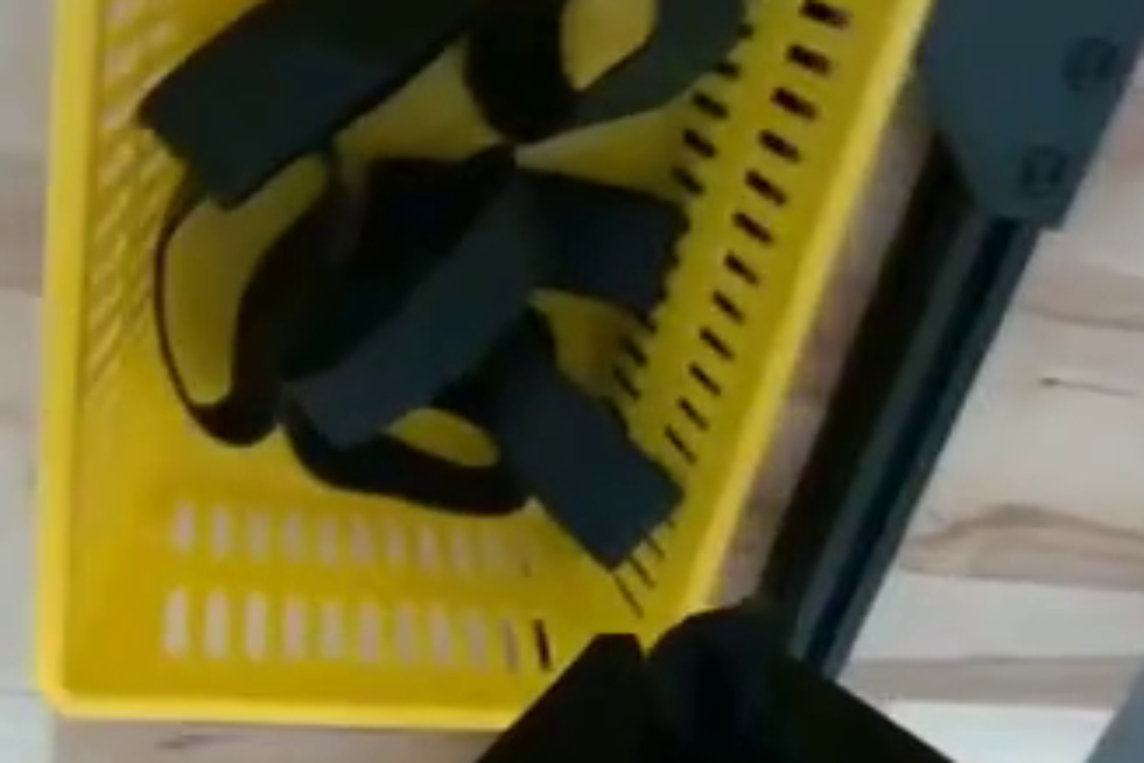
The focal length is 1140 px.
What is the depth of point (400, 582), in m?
0.232
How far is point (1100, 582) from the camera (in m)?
0.322
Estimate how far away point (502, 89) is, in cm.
19.8
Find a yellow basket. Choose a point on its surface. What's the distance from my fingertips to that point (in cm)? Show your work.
Where the fingertips would meet: pixel (683, 678), depth ~ 10.9 cm
Yellow basket: pixel (274, 600), depth ~ 22.0 cm
Ahead = object depth - fingertip depth = 22.0 - 10.9 = 11.1 cm
Right of the fingertips ~ -6.8 cm
Down from the fingertips ~ 0.4 cm
Total distance = sqrt(ahead**2 + right**2 + down**2) = sqrt(11.1**2 + (-6.8)**2 + 0.4**2) = 13.0 cm
